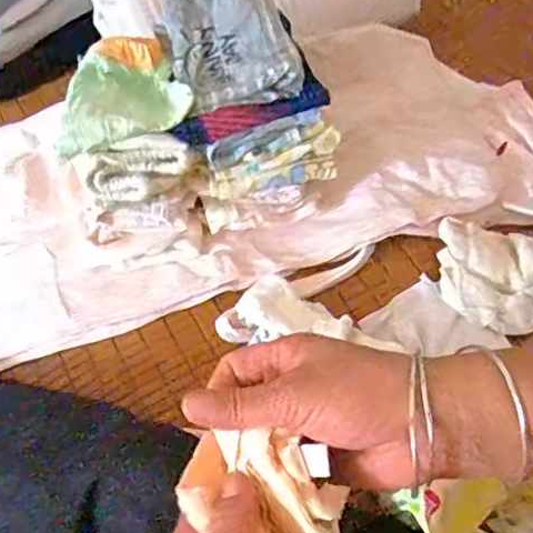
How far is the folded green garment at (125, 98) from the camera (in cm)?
66.3
